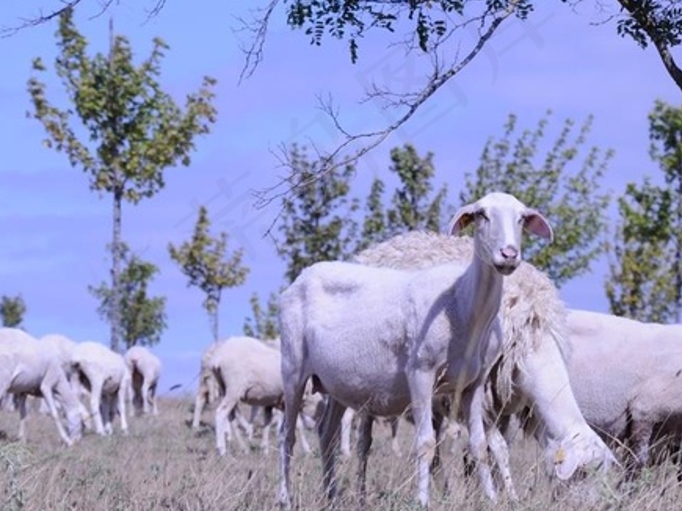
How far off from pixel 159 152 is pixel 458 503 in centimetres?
2836

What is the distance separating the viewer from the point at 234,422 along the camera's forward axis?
27277 mm

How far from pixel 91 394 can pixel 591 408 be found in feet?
59.0

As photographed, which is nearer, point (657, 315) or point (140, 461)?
point (140, 461)

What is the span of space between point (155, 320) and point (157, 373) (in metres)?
24.6

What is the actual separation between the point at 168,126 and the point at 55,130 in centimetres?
263

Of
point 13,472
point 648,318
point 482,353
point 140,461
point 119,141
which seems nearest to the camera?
point 13,472

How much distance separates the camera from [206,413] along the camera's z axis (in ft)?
124

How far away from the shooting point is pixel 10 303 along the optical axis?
6790 centimetres

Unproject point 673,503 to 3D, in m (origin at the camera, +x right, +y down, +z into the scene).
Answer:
(1.98, 1.48, 9.26)

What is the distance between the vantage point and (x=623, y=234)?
1743 inches

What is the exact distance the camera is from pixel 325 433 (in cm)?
1302

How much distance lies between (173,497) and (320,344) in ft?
10.3

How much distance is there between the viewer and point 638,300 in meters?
43.7

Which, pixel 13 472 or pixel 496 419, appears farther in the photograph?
pixel 496 419

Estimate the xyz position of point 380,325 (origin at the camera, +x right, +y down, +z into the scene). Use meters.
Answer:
(0.31, 0.54, 12.19)

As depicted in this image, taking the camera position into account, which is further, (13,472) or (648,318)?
(648,318)

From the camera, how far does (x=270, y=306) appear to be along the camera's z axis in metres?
50.6

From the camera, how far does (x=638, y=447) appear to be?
1367 cm

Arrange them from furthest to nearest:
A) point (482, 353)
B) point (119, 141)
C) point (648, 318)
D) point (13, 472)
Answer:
point (648, 318), point (119, 141), point (482, 353), point (13, 472)

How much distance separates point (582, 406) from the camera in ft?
45.8

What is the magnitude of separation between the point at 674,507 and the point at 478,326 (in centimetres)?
285

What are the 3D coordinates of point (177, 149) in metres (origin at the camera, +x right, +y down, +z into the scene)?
(-3.84, -2.49, 36.95)
